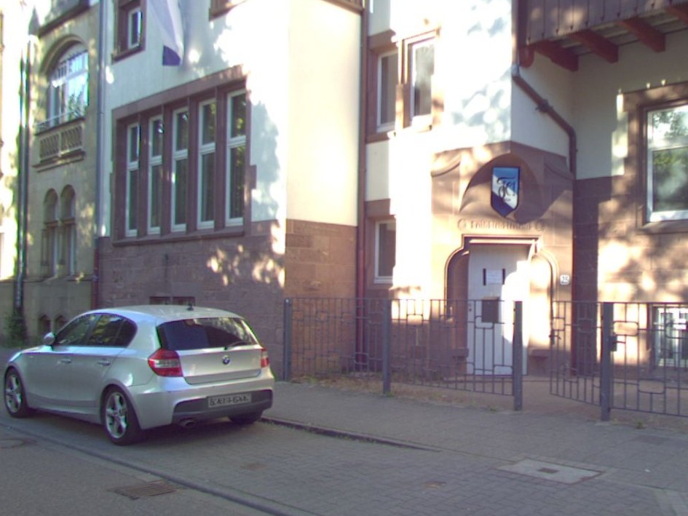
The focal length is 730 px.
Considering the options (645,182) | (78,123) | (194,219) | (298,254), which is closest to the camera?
(645,182)

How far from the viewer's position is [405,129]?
40.1 ft

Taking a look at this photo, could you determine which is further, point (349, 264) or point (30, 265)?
point (30, 265)

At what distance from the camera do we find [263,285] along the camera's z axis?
1225 cm

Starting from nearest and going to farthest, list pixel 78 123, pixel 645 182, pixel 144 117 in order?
pixel 645 182 < pixel 144 117 < pixel 78 123

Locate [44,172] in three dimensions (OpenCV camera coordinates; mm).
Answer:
(-7360, -2052, 19327)

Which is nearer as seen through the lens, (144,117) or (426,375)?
(426,375)

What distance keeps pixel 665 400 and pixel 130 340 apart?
20.3 feet

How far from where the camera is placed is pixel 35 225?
775 inches

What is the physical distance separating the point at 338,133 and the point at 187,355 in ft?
20.3

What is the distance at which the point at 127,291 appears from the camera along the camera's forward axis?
51.8ft

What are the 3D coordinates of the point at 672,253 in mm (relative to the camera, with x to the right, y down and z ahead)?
(4996, -67, 10516)

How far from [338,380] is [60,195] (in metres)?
10.5

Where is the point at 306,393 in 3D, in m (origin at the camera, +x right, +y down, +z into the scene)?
(-0.49, 1.83, 10.23)

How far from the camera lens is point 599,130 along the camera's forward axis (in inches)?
452

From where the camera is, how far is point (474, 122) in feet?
36.9

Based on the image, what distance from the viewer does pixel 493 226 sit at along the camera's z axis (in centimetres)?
1135

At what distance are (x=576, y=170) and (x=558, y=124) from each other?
32.1 inches

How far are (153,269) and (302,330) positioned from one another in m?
4.25

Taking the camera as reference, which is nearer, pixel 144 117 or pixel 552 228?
pixel 552 228

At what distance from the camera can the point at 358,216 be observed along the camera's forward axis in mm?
12954

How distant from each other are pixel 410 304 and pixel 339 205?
2.11 meters

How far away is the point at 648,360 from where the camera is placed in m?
10.6
